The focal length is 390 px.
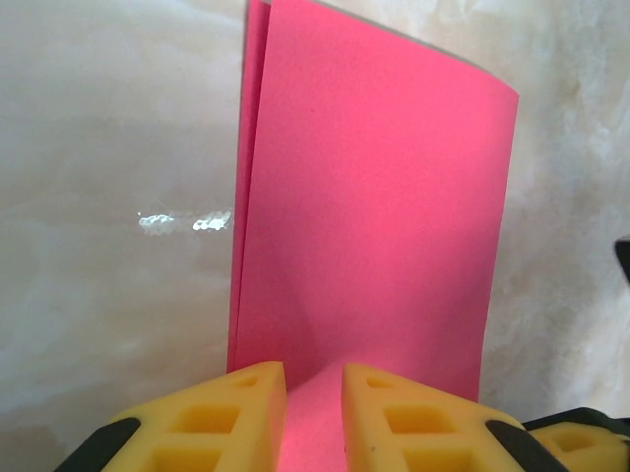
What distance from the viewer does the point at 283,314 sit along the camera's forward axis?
92mm

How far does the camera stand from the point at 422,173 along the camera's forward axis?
0.363 feet

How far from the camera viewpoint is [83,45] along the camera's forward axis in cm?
6.6

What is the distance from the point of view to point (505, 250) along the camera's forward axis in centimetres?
14.1

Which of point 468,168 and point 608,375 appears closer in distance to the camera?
point 468,168

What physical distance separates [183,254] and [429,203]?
7.2 centimetres

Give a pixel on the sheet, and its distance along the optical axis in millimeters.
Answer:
(375, 196), 102 millimeters

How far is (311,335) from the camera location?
0.097 meters

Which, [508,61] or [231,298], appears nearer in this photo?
[231,298]

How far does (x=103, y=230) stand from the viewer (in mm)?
70

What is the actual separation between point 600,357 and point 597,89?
13.3 cm

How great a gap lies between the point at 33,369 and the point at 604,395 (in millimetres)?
259

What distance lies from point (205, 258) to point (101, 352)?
0.026 meters

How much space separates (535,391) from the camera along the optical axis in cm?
16.5

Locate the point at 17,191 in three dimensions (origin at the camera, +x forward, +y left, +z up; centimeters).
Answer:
(6.3, 4.8, 0.8)

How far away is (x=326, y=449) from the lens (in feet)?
0.342

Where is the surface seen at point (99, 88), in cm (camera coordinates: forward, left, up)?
(6.8, 3.7, 2.7)
